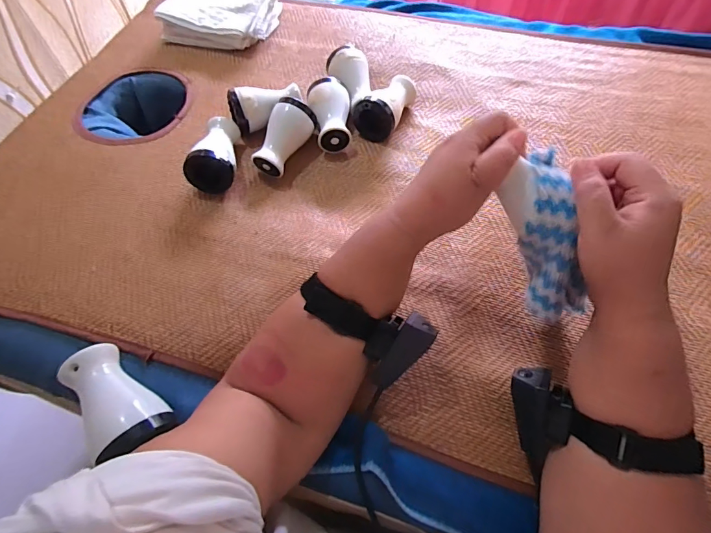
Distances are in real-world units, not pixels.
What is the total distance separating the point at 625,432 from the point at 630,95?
49.4cm

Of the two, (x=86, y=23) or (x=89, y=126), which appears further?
(x=86, y=23)

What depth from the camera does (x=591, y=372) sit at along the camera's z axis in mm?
319

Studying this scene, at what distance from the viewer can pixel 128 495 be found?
22.0 cm

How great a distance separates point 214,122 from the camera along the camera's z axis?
0.55m

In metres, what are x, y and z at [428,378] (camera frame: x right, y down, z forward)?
(0.070, 0.107, 0.396)

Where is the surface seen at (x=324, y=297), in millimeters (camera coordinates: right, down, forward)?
(-26, 26, 346)

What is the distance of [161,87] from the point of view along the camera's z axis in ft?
2.11

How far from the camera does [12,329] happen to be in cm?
44.1

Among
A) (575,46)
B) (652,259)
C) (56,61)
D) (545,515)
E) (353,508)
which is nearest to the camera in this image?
(652,259)

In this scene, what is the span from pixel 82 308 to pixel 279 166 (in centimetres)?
27.4

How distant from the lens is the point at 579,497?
32.0 cm

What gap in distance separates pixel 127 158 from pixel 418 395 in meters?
0.49

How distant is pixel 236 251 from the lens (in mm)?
474

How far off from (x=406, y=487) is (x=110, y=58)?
0.77 metres

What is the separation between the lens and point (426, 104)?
597 millimetres

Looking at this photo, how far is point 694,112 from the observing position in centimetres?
56.4

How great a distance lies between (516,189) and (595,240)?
0.07 metres

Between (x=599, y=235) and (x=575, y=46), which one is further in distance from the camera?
(x=575, y=46)

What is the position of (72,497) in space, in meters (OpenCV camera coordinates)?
(-0.141, 0.115, 0.207)

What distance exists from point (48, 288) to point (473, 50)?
0.67 meters

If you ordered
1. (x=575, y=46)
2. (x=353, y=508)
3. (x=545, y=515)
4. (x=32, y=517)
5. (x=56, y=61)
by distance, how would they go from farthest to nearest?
(x=56, y=61) → (x=575, y=46) → (x=353, y=508) → (x=545, y=515) → (x=32, y=517)
